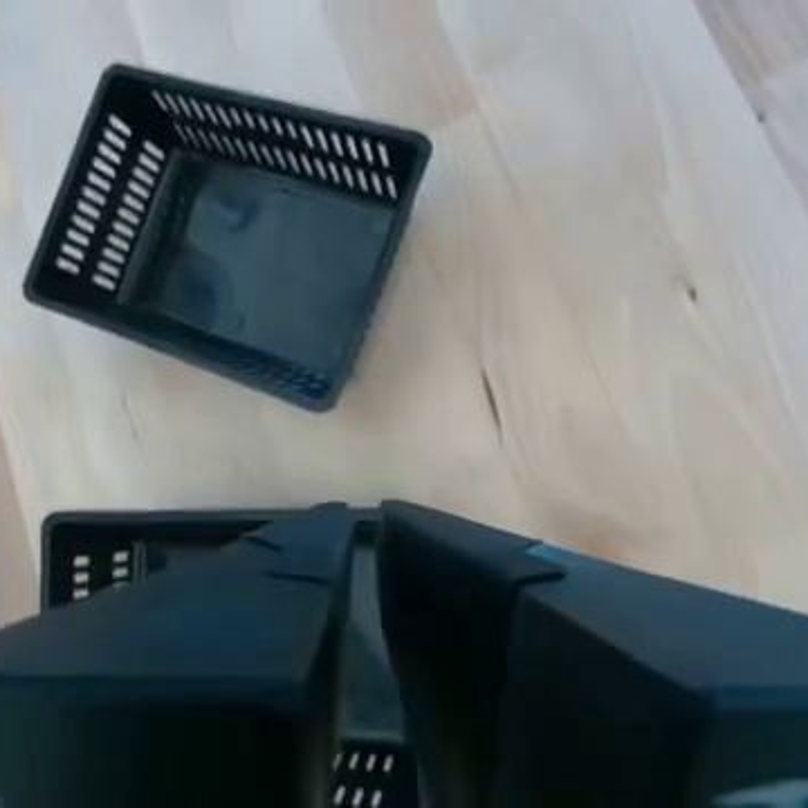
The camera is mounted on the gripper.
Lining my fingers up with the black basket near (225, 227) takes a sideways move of 1.8 inches to the left.
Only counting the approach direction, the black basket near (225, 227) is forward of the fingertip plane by 10.7 inches.
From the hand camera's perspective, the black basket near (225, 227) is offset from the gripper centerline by 0.7 inches up.
